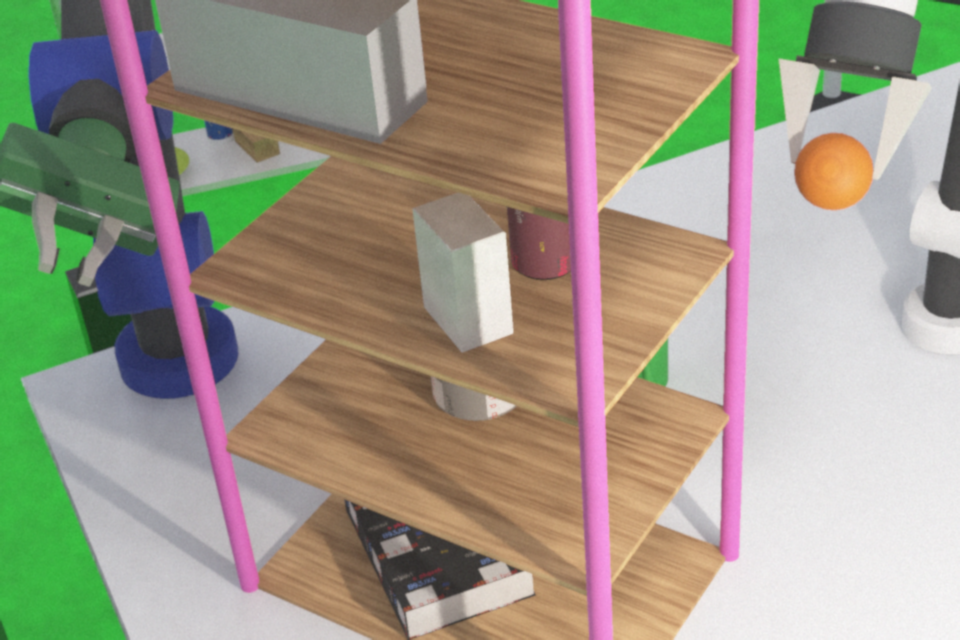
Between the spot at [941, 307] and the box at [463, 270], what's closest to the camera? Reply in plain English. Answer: The box at [463, 270], it seems.
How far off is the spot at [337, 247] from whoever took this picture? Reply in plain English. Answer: 1.29 metres from the camera.
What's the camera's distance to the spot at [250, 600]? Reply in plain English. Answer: Roughly 1.47 metres.
